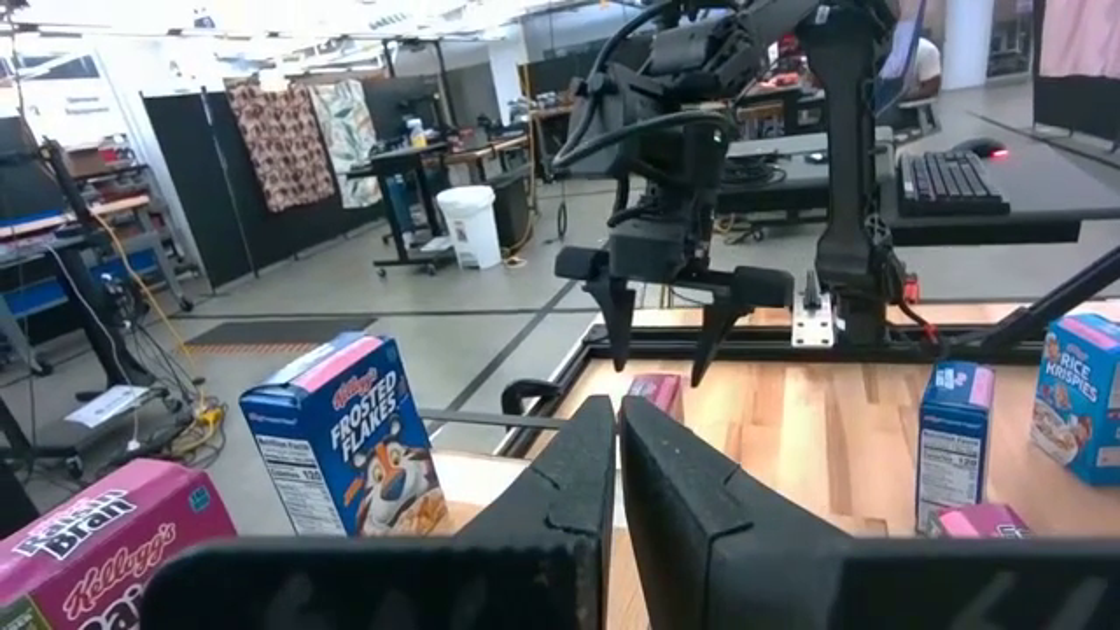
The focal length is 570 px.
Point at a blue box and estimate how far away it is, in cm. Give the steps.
Location: (336, 426)
Opposite edges: (270, 473), (420, 420)
Apparent size = √((420 − 270)² + (473 − 420)²) = 159 px
Actual size ≈ 8.1 cm
Distance = focal length × actual size / apparent size = 570 × 8.1 / 159 = 29.0 cm
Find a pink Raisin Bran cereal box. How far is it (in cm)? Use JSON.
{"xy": [83, 557], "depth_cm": 17.5}
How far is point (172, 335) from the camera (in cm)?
386.9
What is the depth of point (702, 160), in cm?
42.1
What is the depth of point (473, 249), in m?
4.424
